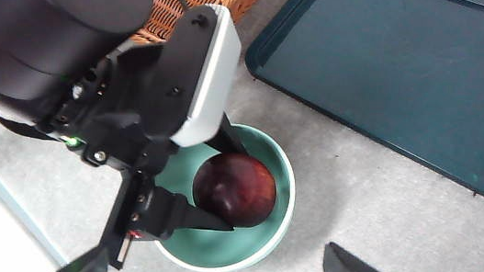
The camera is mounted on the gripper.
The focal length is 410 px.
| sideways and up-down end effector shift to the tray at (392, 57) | Right 6.3 inches / up 0.8 inches. |
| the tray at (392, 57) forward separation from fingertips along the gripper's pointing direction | 10.9 inches. |
